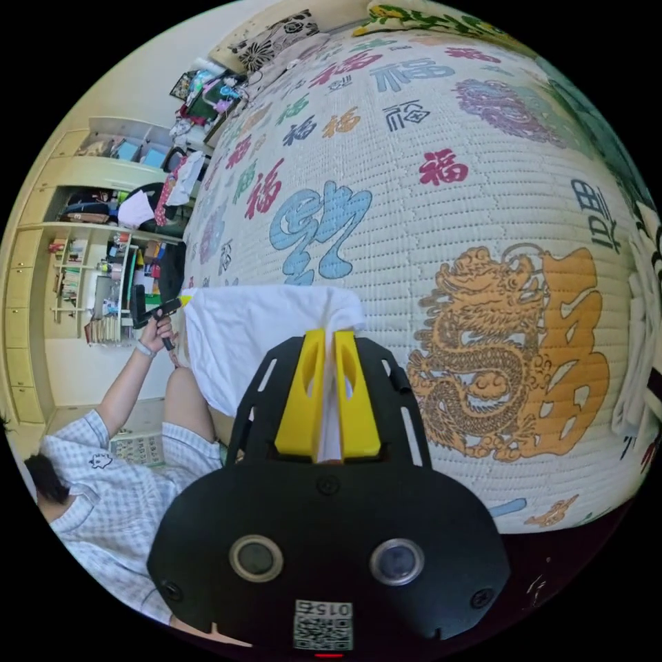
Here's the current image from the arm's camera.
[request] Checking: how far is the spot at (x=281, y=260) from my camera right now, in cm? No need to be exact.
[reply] 21 centimetres
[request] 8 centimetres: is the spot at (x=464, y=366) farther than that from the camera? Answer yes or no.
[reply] Yes
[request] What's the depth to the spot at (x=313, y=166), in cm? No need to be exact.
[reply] 18 centimetres
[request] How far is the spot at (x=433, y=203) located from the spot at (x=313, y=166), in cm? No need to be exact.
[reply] 16 centimetres
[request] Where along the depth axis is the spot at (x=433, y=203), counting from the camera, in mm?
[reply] 113 millimetres
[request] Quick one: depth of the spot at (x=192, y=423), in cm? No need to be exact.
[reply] 39 centimetres
